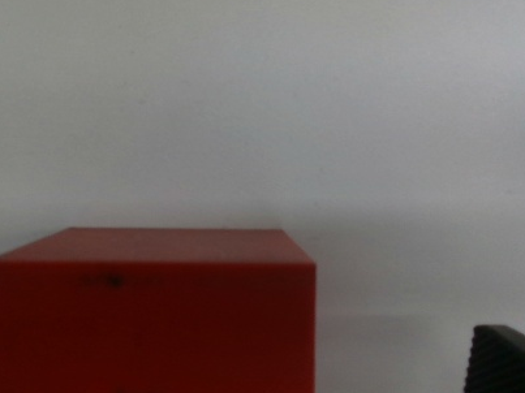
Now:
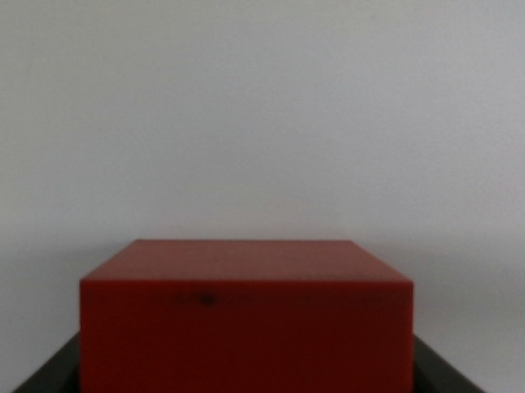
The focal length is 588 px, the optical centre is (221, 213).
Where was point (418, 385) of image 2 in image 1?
on the gripper
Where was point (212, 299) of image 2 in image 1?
moved
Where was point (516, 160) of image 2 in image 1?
out of view
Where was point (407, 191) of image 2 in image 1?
out of view
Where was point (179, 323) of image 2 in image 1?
moved
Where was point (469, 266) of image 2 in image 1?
out of view
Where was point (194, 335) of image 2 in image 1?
moved
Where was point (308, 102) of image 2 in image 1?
out of view
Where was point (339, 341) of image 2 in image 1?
moved
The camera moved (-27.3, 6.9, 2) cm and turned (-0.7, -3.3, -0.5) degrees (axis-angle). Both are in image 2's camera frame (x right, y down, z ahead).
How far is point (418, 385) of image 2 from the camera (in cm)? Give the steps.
Same point in image 1: it moves with the camera, so can't triangulate
Estimated depth ≈ 9.4 cm
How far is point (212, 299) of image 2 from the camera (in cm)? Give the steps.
Same point in image 1: it moved, so can't triangulate
Estimated depth ≈ 9.0 cm
